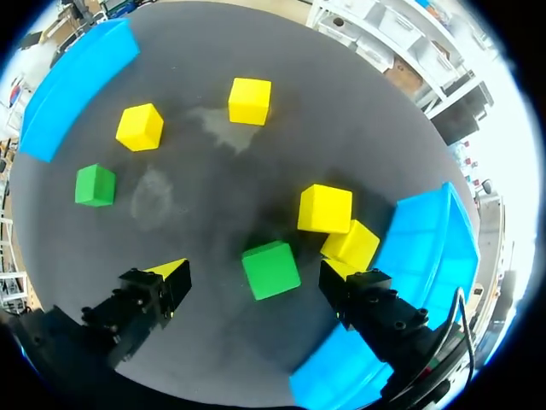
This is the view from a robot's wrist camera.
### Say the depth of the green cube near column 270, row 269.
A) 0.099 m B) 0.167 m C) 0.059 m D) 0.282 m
A) 0.099 m

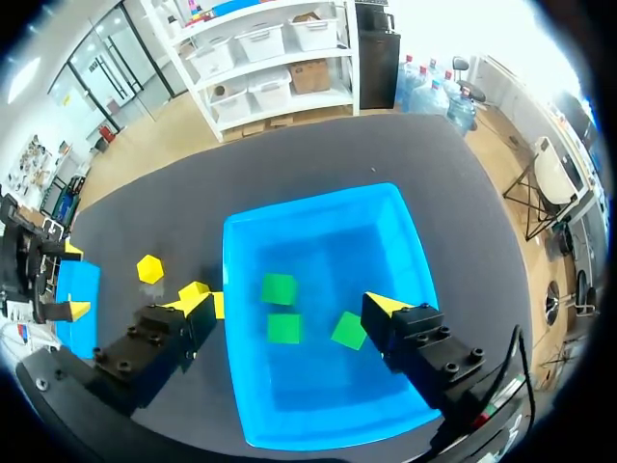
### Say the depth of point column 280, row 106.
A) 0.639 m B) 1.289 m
B) 1.289 m

